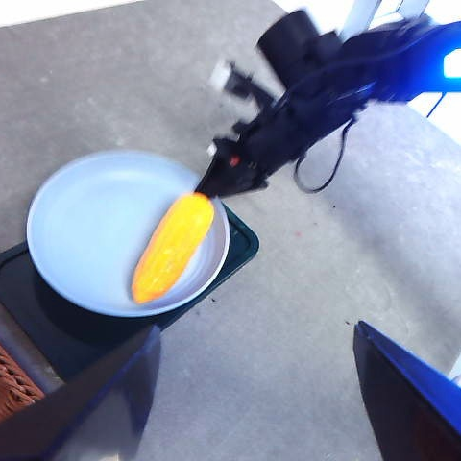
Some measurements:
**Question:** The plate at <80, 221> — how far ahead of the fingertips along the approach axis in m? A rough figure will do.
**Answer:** 0.36 m

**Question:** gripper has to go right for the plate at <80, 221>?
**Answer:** no

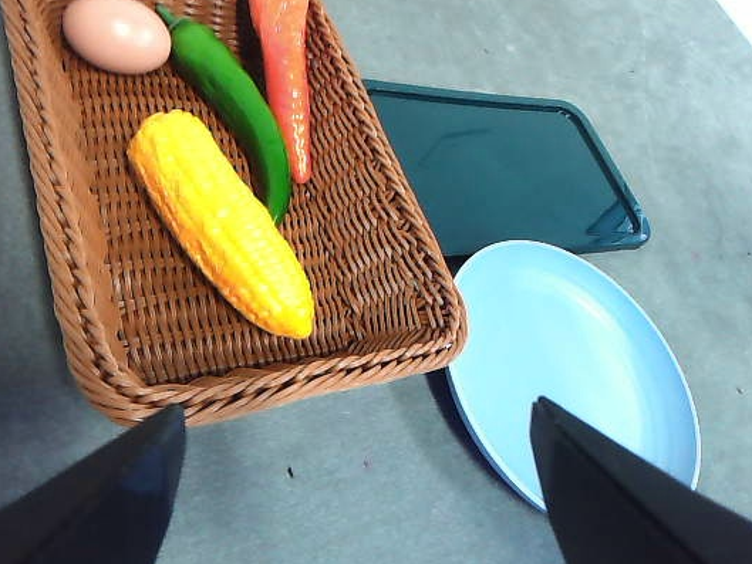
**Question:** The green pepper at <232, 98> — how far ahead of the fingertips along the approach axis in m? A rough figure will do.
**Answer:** 0.30 m

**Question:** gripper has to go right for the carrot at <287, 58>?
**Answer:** no

